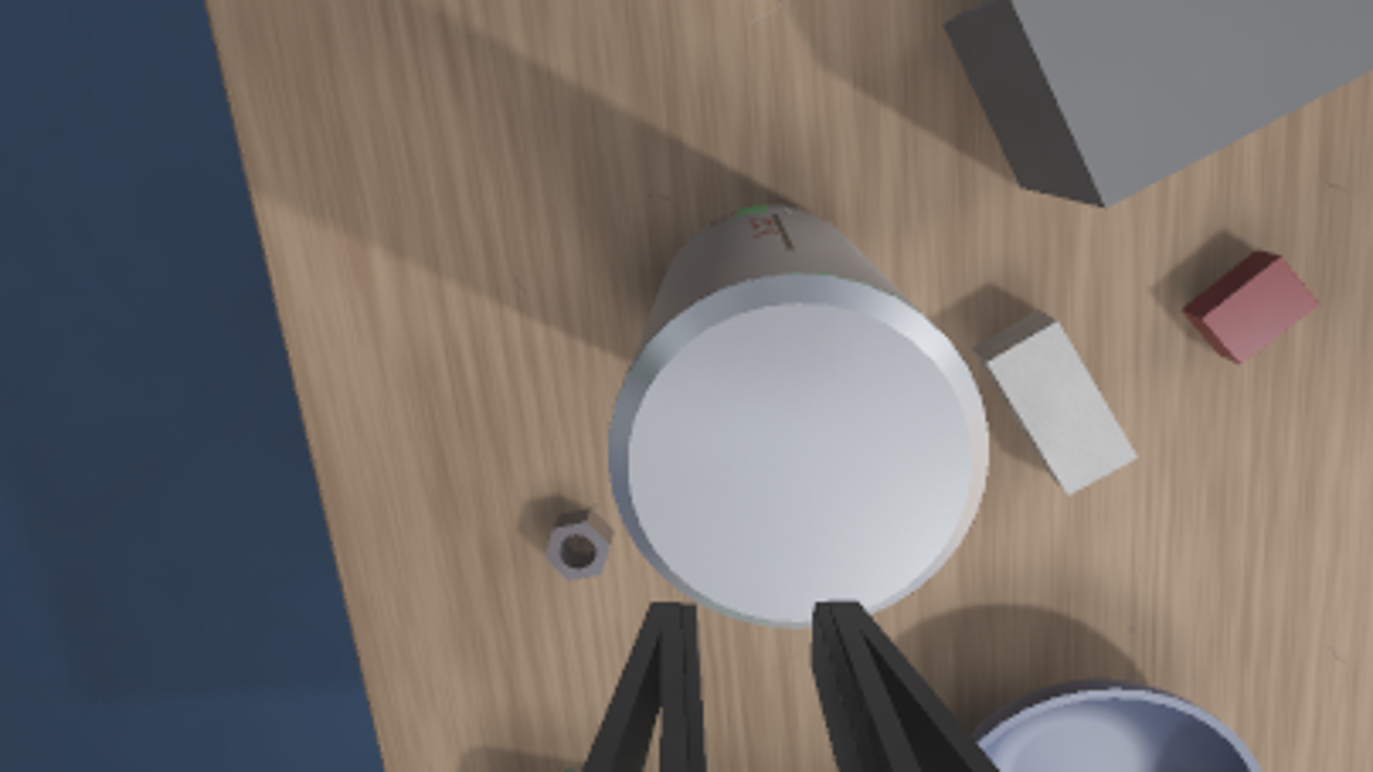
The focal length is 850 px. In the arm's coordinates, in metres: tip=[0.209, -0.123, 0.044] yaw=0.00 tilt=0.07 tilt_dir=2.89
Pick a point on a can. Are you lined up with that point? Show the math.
Can: at (793, 426)
Going straight down, the gripper lands at: (745, 462)
Error right in the image: about 0.008 m
Error up in the image: about 0.006 m
Image right, in the arm's axes = (cos(yaw), sin(yaw)) = (cos(0.00), sin(0.00)) = (1.000, 0.000)
Image up, in the arm's axes = (-sin(yaw), cos(yaw)) = (0.000, 1.000)
Move = error right * image right + error up * image up = 0.008 * (1.000, 0.000) + 0.006 * (0.000, 1.000) = (0.008, 0.006) m
Goal = tip + move = (0.209, -0.123) + (0.008, 0.006) = (0.217, -0.117) m
Distance to move = sqrt(0.008^2 + 0.006^2) = 0.010 m
Lined up (within 0.02 m)? 0.010 < 0.02, so yes
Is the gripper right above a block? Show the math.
Block: at (1055, 403)
Going straight down, the gripper lands at: (745, 462)
Error right in the image: about 0.093 m
Error up in the image: about -0.024 m (measured parallel to the ground, though from here the point appears above the landing spot)
Image right, in the arm's axes = (cos(yaw), sin(yaw)) = (cos(0.00), sin(0.00)) = (1.000, 0.000)
Image up, in the arm's axes = (-sin(yaw), cos(yaw)) = (0.000, 1.000)
Move = error right * image right + error up * image up = 0.093 * (1.000, 0.000) + (-0.024) * (0.000, 1.000) = (0.093, -0.024) m
Goal = tip + move = (0.209, -0.123) + (0.093, -0.024) = (0.302, -0.147) m
Distance to move = sqrt(0.093^2 + (-0.024)^2) = 0.096 m
Lined up (within 0.02 m)? 0.096 >= 0.02, so no
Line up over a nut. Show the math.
Nut: at (572, 559)
Going straight down, the gripper lands at: (745, 462)
Error right in the image: about -0.053 m
Error up in the image: about -0.085 m
Image right, in the arm's axes = (cos(yaw), sin(yaw)) = (cos(0.00), sin(0.00)) = (1.000, 0.000)
Image up, in the arm's axes = (-sin(yaw), cos(yaw)) = (0.000, 1.000)
Move = error right * image right + error up * image up = -0.053 * (1.000, 0.000) + (-0.085) * (0.000, 1.000) = (-0.053, -0.085) m
Goal = tip + move = (0.209, -0.123) + (-0.053, -0.085) = (0.156, -0.208) m
Distance to move = sqrt((-0.053)^2 + (-0.085)^2) = 0.100 m
Lined up before moving (within 0.02 m)? 0.100 >= 0.02, so no
